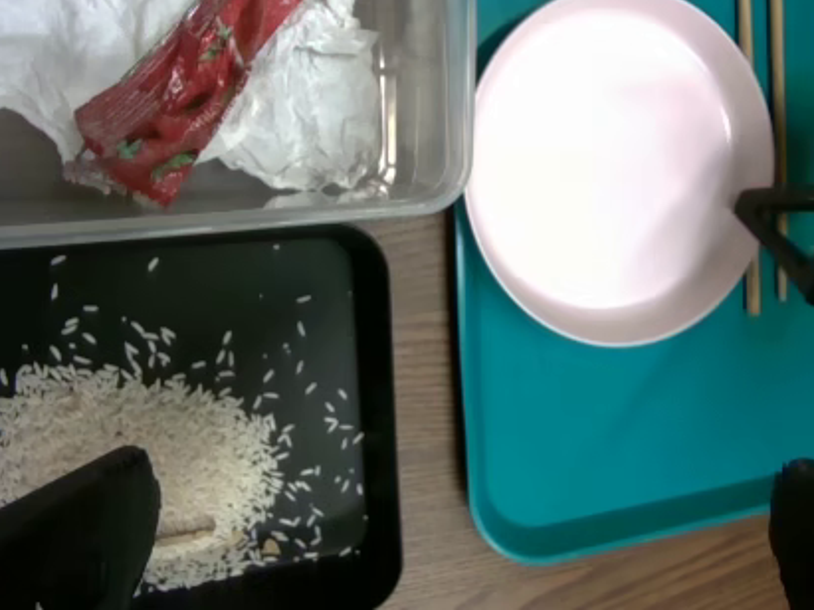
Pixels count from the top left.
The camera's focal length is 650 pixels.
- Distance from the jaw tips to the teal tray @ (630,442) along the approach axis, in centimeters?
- ~23 centimeters
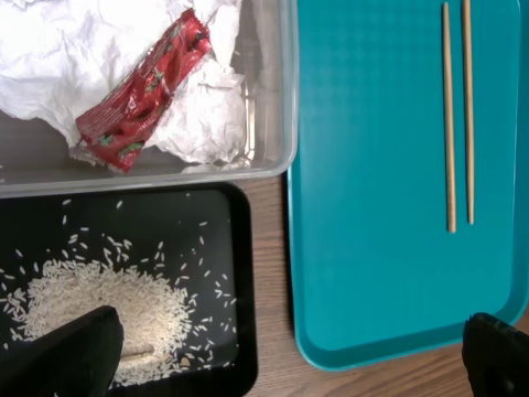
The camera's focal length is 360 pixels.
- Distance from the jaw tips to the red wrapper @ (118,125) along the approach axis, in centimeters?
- ~17 centimeters
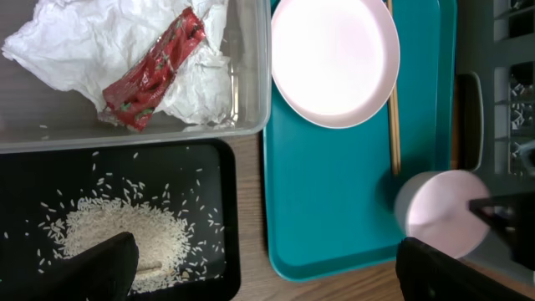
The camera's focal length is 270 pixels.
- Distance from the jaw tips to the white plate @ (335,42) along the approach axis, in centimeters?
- ~31 centimeters
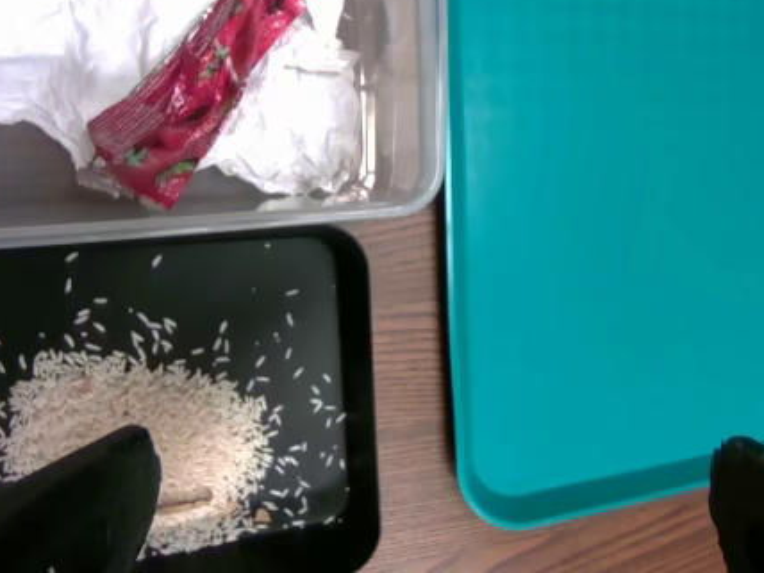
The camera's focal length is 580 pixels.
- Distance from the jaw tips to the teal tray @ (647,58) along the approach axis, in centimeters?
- ~32 centimeters
